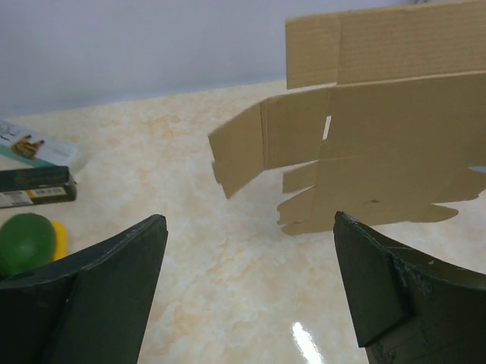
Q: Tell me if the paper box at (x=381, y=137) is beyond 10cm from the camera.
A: Yep
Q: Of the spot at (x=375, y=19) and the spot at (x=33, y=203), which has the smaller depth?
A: The spot at (x=375, y=19)
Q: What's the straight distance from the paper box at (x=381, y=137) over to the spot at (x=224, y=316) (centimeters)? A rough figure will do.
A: Approximately 33cm
